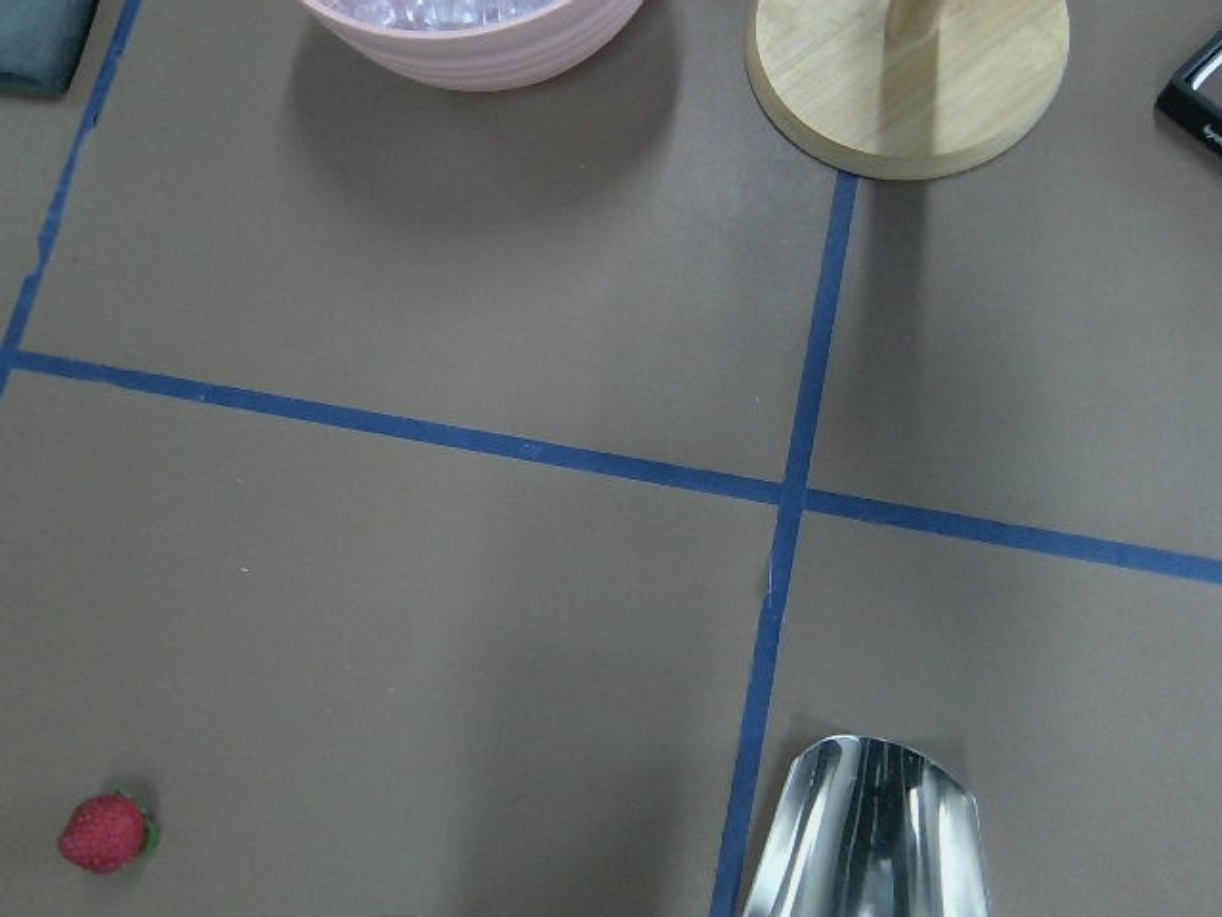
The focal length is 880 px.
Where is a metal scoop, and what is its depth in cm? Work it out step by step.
Location: (875, 830)
Opposite edges: (772, 826), (978, 826)
Apparent span = 978 - 772 = 206 px
Real span ≈ 8.1 cm
Distance from the camera = focal length · real span / apparent span = 880 · 8.1 / 206 = 34.6 cm
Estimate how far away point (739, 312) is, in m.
0.413
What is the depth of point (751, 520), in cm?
39.2
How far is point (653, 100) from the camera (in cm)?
44.2
